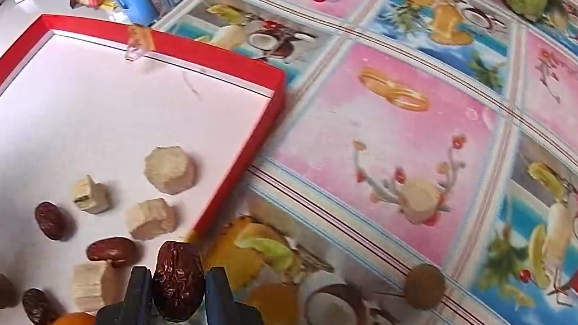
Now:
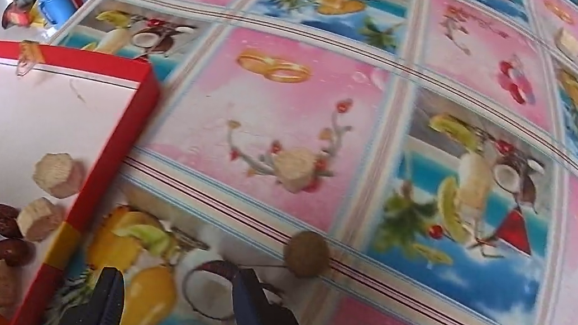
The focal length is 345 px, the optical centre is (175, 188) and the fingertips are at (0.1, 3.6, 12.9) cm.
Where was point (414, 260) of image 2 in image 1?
[505, 301]
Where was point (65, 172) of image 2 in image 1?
[179, 168]
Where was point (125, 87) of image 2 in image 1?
[250, 90]
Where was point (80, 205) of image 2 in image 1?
[207, 212]
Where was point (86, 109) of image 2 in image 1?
[202, 106]
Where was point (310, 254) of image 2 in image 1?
[429, 288]
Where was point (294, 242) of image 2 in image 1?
[414, 274]
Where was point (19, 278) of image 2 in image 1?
[123, 281]
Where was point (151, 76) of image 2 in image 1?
[281, 84]
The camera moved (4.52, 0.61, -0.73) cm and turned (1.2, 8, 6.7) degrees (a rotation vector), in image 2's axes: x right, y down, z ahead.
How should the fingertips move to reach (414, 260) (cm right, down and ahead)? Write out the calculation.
In image 1: (505, 301)
Lens distortion: too large to triangulate
Depth by eye ≈ 14.3 cm
Right of the camera ≈ 12.2 cm
Down from the camera ≈ 3.7 cm
From the fingertips = (right, down, depth) - fingertips = (12.2, 3.7, 14.3) - (0.1, 3.6, 12.9) = (12.1, 0.1, 1.4) cm
Is that point where the fingertips would close? no
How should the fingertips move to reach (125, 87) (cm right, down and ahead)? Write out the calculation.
In image 1: (250, 90)
Lens distortion: too large to triangulate
Depth by eye ≈ 23.7 cm
Right of the camera ≈ -3.6 cm
Down from the camera ≈ -7.3 cm
From the fingertips = (right, down, depth) - fingertips = (-3.6, -7.3, 23.7) - (0.1, 3.6, 12.9) = (-3.7, -10.9, 10.8) cm
Is that point where the fingertips would close? no
